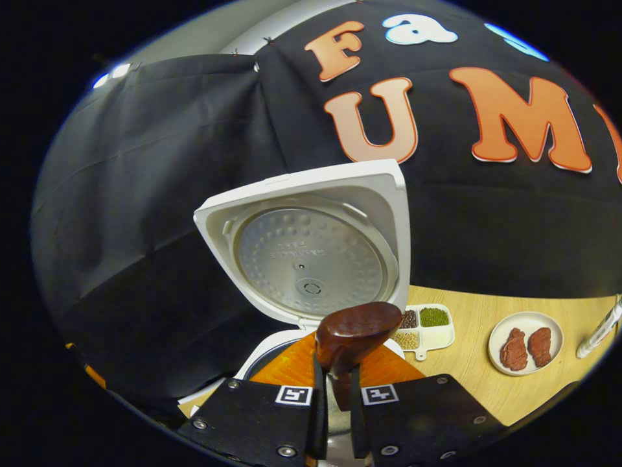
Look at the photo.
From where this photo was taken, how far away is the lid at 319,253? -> The depth is 19.8 centimetres.
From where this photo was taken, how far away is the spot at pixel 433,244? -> The depth is 54.6 centimetres.
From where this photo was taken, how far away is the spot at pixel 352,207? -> The depth is 16.1 centimetres.
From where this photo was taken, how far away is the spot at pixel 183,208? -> The depth is 65.5 centimetres.
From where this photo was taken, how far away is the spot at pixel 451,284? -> The depth is 55.1 centimetres.
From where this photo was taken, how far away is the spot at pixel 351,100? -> The depth is 50.5 centimetres.
